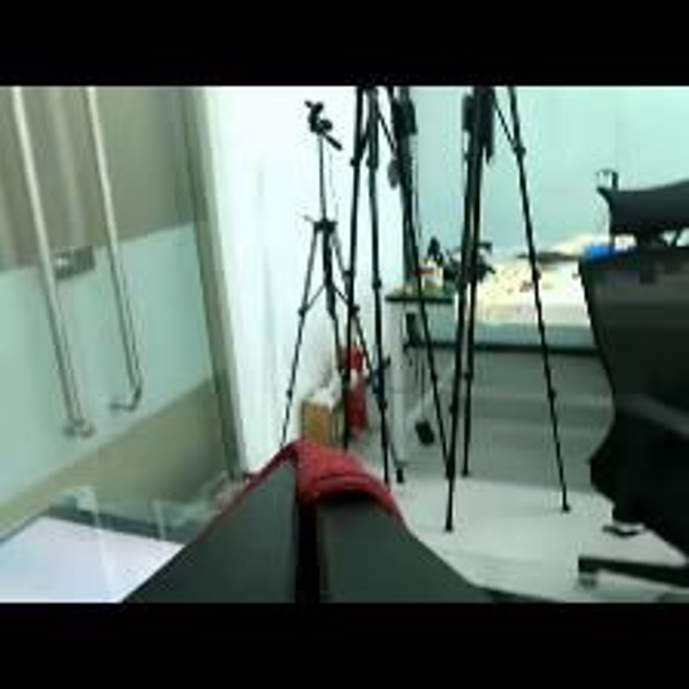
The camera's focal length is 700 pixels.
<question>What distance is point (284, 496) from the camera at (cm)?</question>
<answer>About 13.9 centimeters</answer>
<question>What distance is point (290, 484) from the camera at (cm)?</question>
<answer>About 14.6 centimeters</answer>
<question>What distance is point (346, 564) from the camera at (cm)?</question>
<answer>About 11.1 centimeters</answer>
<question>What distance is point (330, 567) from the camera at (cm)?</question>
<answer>About 11.3 centimeters</answer>
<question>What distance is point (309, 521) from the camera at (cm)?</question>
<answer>About 13.6 centimeters</answer>
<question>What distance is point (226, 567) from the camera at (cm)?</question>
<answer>About 10.9 centimeters</answer>
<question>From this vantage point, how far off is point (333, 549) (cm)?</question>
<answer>About 11.9 centimeters</answer>
